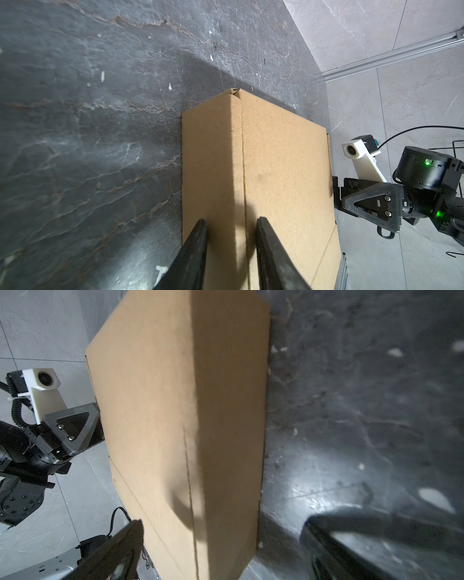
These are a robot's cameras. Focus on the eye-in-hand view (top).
For the TCP to aim directly at the cardboard at (x=275, y=163), the required in-plane correction is 4 cm to the right and 2 cm up.
The camera is separated from the cardboard at (x=275, y=163) by 12 cm.
